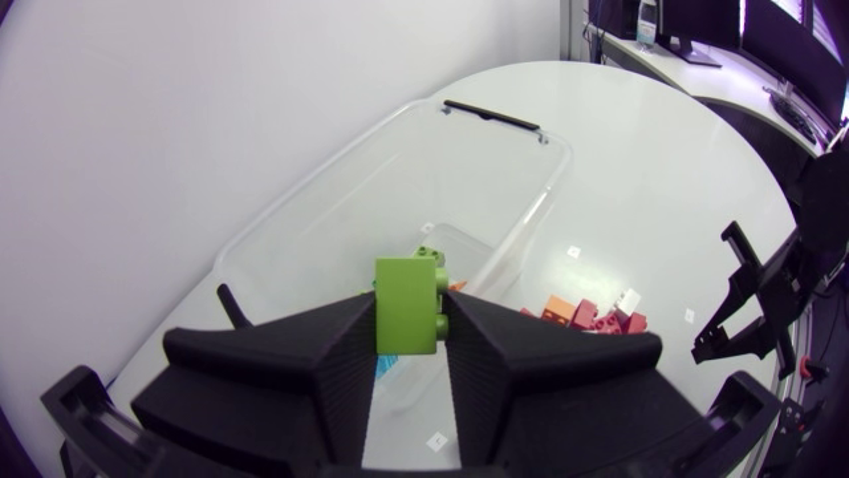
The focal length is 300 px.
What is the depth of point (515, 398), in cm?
3.9
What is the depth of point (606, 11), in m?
0.840
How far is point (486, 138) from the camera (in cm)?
28.8
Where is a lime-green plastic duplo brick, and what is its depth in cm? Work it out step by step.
Position in the image: (403, 295)
Endpoints: (410, 256), (410, 355)
Size in the image = 355 - 256 = 99 px
True size ~ 3.3 cm
Depth = focal length * true size / size in the image = 300 * 3.3 / 99 = 10.0 cm
